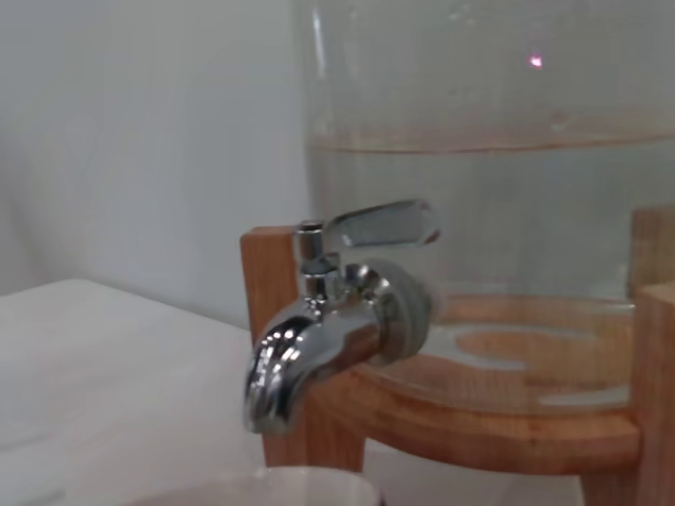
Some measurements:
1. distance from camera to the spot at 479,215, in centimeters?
approx. 18.7 cm
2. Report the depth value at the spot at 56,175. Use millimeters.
approx. 704 mm
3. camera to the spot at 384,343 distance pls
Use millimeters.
approx. 197 mm
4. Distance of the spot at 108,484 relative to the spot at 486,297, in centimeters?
approx. 25.6 cm
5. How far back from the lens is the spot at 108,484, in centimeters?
approx. 35.3 cm
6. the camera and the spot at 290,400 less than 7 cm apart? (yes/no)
no
